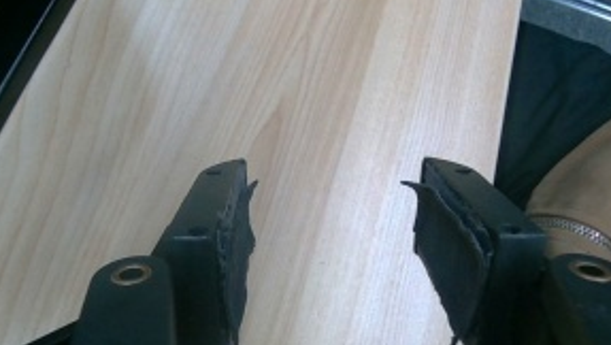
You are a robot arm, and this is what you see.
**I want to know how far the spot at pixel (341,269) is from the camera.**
22.2 cm.

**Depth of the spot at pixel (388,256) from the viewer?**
22.6 cm.

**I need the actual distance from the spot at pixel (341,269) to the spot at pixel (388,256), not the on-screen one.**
2.5 cm.

